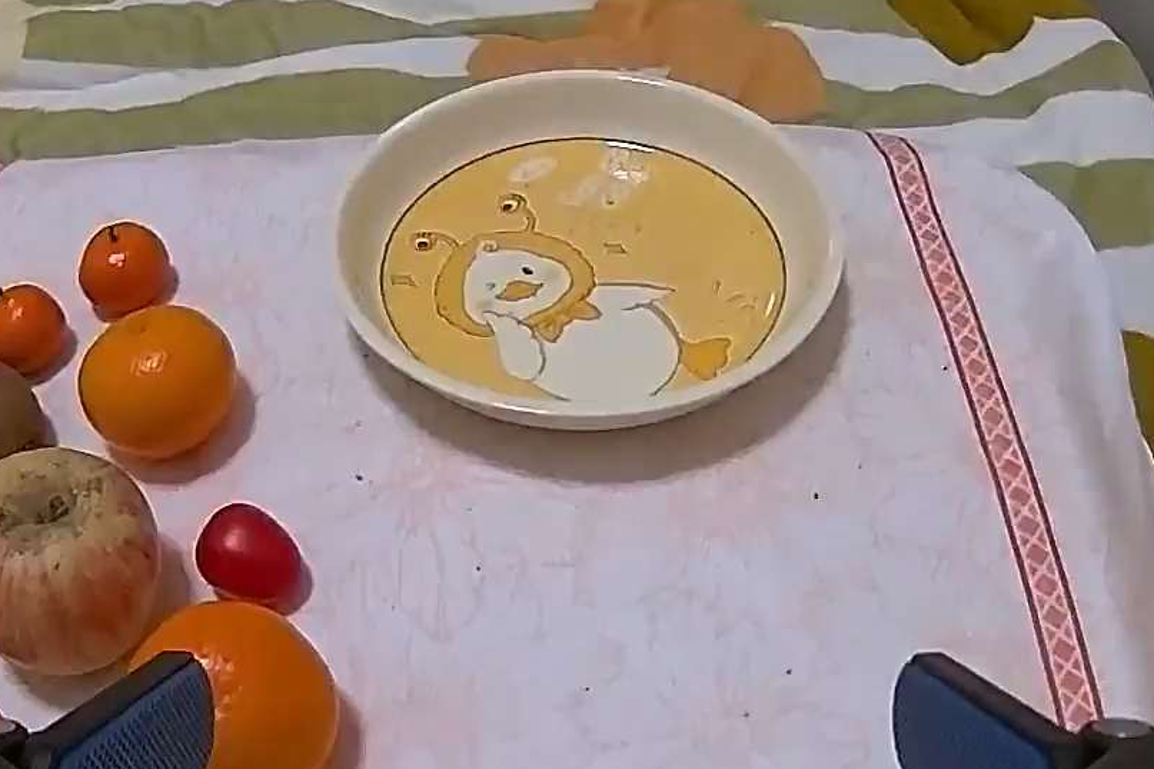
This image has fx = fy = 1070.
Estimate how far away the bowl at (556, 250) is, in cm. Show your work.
Physical size ≈ 19.5 cm
Opposite edges: (336, 249), (841, 249)
Size in the image = 841 − 336 = 505 px
Distance = focal length × physical size / size in the image = 1070 × 19.5 / 505 = 41.3 cm
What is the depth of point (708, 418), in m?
0.386
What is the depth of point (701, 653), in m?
0.327
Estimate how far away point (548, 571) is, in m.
0.348
